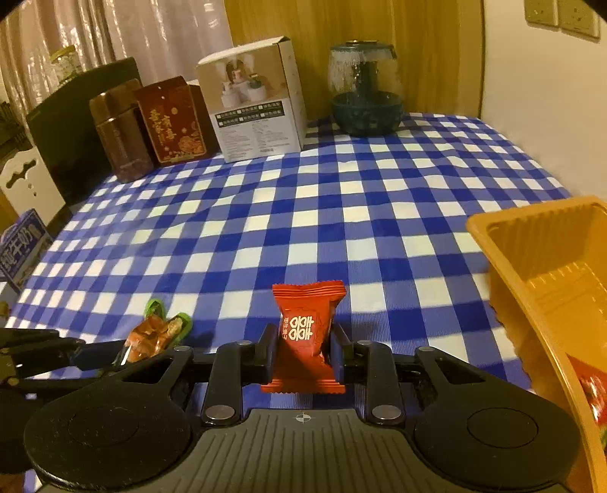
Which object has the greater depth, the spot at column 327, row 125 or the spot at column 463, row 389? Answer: spot at column 327, row 125
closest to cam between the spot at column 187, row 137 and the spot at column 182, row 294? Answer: spot at column 182, row 294
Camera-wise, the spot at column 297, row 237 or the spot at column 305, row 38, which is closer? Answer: spot at column 297, row 237
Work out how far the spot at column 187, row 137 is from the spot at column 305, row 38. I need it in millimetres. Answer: 282
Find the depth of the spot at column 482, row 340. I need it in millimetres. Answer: 172
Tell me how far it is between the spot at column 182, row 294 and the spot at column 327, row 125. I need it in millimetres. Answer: 408
